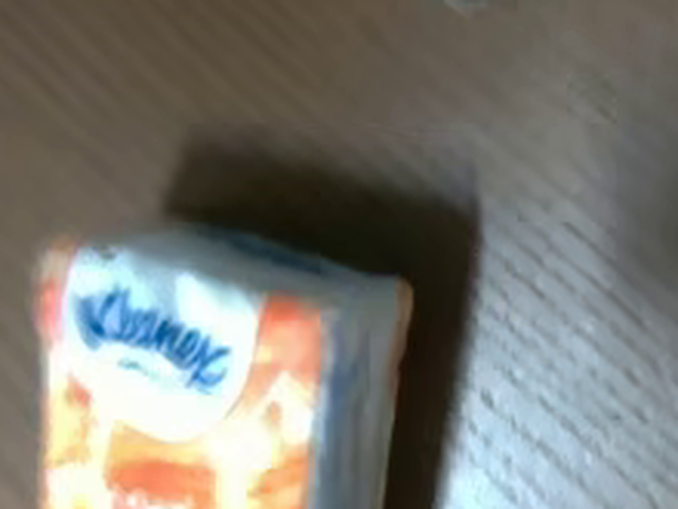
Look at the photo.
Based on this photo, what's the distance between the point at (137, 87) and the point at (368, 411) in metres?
0.071
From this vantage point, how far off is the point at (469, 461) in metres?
0.161
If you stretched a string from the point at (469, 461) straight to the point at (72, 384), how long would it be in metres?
0.062
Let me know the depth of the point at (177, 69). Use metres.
0.175
